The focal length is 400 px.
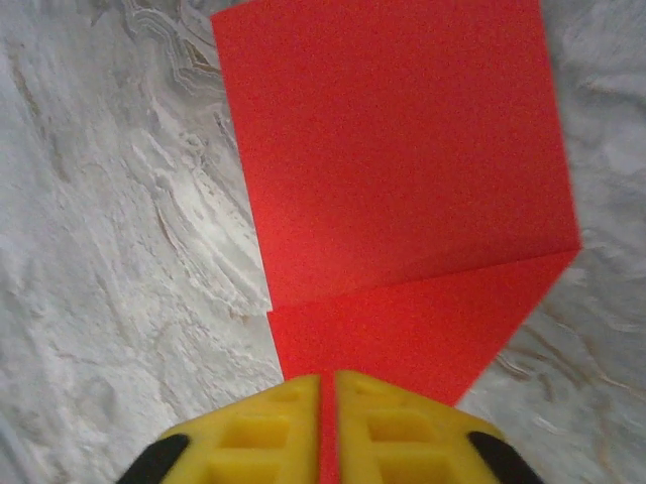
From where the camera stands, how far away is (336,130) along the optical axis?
0.144 metres

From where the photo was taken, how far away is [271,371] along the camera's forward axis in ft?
0.530

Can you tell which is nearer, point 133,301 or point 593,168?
point 593,168

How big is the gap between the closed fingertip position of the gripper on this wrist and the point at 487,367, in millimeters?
59

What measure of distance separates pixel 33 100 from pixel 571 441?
0.324 metres

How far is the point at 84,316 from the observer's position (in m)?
0.221

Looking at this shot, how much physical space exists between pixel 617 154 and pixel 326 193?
89mm

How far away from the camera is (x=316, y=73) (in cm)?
14.9

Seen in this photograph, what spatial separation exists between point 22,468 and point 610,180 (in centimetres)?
34.6

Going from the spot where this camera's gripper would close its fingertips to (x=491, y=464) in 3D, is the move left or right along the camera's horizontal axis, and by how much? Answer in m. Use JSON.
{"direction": "right", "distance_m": 0.023}

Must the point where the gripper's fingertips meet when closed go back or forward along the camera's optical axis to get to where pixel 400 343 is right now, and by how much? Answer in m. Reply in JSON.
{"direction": "forward", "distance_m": 0.039}

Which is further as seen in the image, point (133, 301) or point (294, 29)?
point (133, 301)

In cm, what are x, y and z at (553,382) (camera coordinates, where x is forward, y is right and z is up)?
(11.5, 6.8, -4.1)

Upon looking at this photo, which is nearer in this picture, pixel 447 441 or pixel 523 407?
pixel 447 441

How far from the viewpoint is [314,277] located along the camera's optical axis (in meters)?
0.148

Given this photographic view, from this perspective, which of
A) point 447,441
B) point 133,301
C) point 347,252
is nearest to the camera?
point 447,441

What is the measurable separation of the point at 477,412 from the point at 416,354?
2.6cm

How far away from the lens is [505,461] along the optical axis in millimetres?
56

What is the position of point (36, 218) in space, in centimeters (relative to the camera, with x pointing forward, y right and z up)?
(24.4, -18.0, 1.5)

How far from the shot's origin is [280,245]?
0.155 meters

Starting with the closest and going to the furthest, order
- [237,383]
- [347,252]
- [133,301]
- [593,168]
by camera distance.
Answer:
[593,168], [347,252], [237,383], [133,301]

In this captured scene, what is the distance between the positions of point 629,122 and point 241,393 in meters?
0.166

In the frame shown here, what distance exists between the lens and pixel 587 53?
0.367ft

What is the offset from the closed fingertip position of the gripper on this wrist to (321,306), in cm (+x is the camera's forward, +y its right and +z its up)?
(5.3, -0.2, 1.2)

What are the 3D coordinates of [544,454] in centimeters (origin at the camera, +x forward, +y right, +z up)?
(11.6, 6.6, -6.3)

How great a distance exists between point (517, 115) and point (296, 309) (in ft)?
0.328

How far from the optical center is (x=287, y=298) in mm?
154
